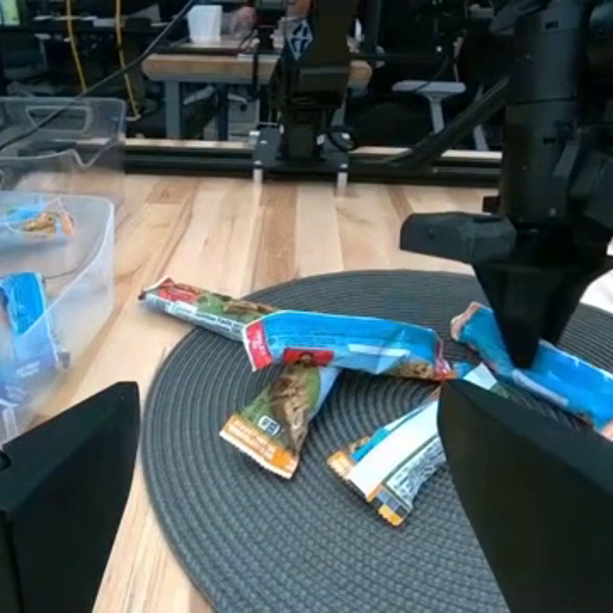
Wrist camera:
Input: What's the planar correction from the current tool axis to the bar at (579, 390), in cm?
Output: It's 18.8 centimeters right and 9.8 centimeters down.
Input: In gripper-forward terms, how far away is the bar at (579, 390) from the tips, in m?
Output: The bar at (579, 390) is 0.191 meters ahead.
